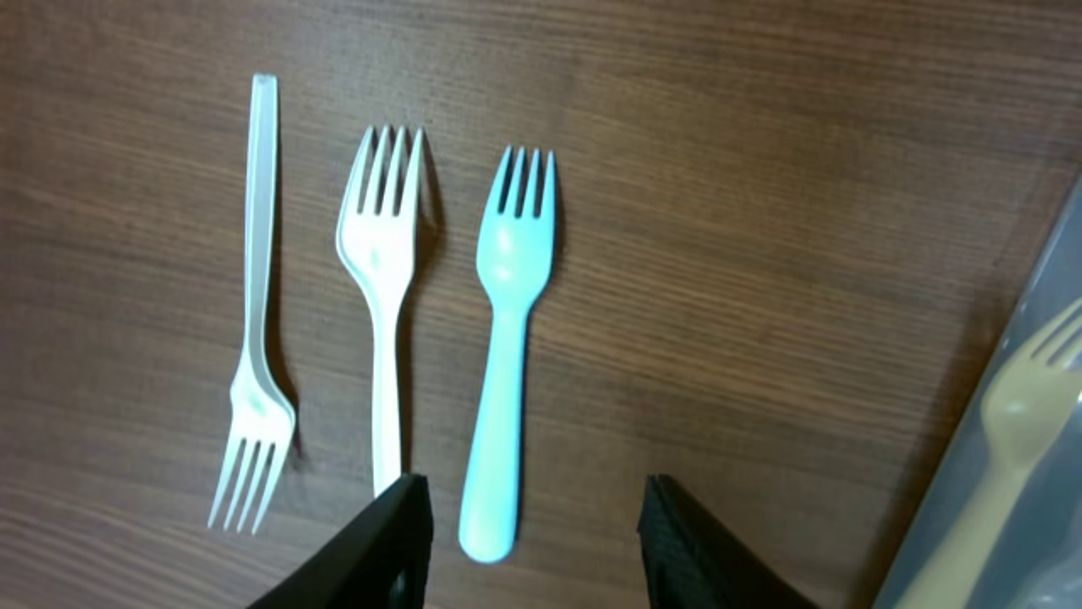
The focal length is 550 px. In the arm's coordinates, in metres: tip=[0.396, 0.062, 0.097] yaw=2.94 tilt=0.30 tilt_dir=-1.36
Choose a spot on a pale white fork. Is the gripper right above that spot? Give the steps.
Pale white fork: pixel (377, 225)
Where the gripper would land: (575, 345)
Gap right in the picture ~ -0.066 m
Gap up in the picture ~ 0.043 m
Picture right, in the arm's axes = (cos(yaw), sin(yaw)) = (cos(2.94), sin(2.94)) = (-0.980, 0.200)
Picture up, in the arm's axes = (-sin(yaw), cos(yaw)) = (-0.200, -0.980)
Move = gap right * picture right + gap up * picture up = -0.066 * (-0.980, 0.200) + 0.043 * (-0.200, -0.980) = (0.056, -0.055) m
Goal = tip + move = (0.396, 0.062) + (0.056, -0.055) = (0.452, 0.007) m
Length of the move = sqrt(0.056**2 + (-0.055)**2) = 0.078 m
Lined up (within 0.02 m)? 0.078 >= 0.02, so no
